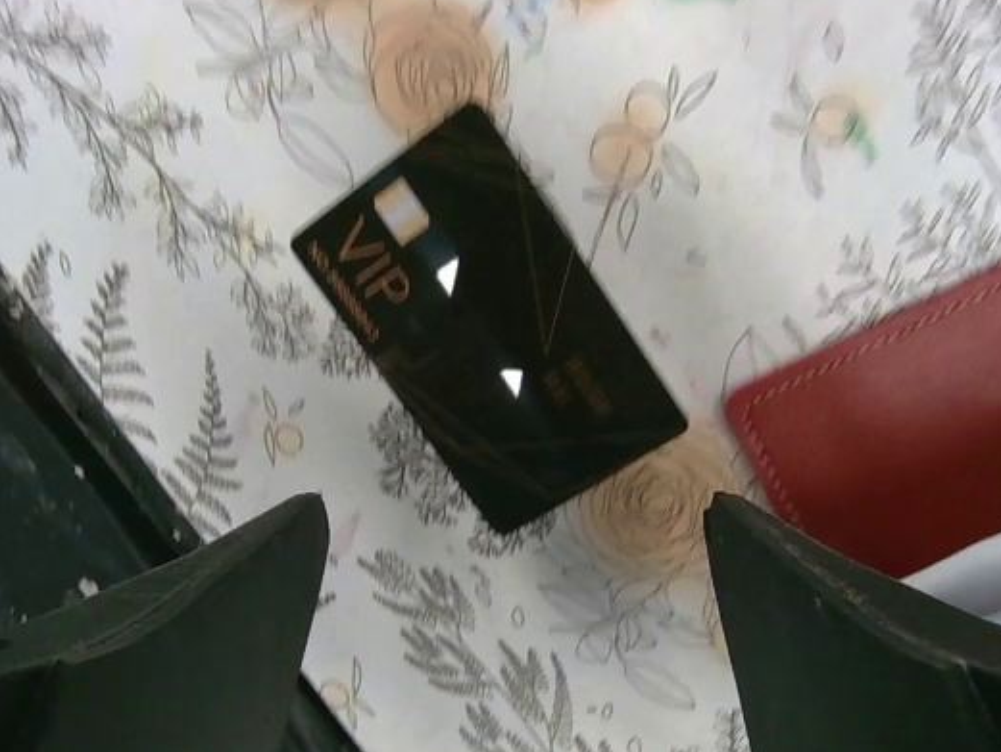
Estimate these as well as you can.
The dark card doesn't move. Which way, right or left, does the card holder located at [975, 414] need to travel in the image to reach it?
left
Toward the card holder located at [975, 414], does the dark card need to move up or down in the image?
down
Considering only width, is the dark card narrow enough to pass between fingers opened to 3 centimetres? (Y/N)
N
